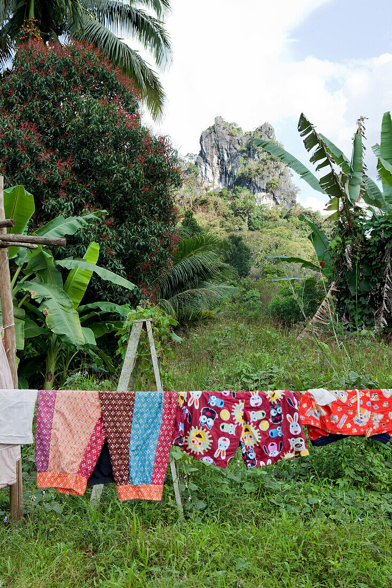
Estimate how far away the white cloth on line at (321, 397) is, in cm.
318.2
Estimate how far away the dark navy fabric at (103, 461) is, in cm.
297.5
